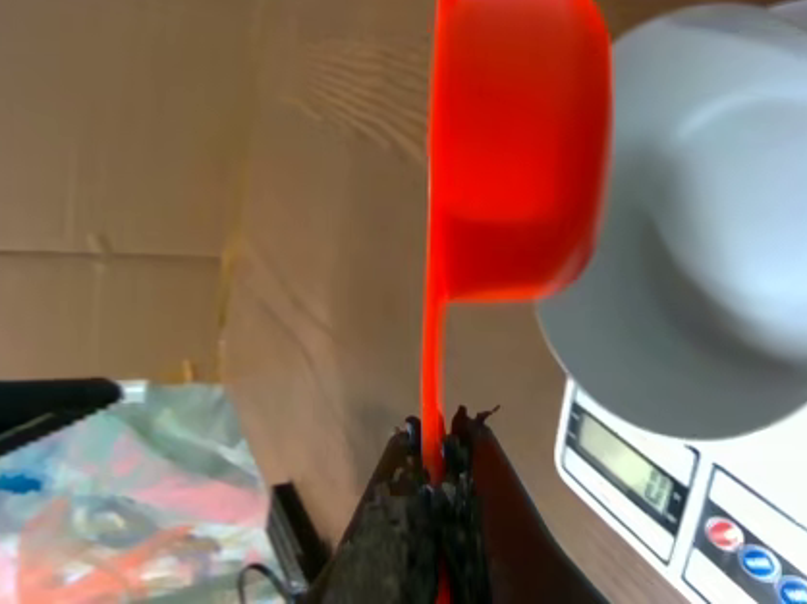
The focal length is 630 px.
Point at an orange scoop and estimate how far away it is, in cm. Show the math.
Position in the image: (522, 43)
Edge pixels: (430, 223), (596, 232)
Apparent size = √((596 - 430)² + (232 - 223)²) = 166 px
Physical size ≈ 2.8 cm
Depth = focal length × physical size / apparent size = 630 × 2.8 / 166 = 10.6 cm
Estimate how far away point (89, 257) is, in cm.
84.4
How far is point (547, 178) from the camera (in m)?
0.100
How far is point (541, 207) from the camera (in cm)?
10.1
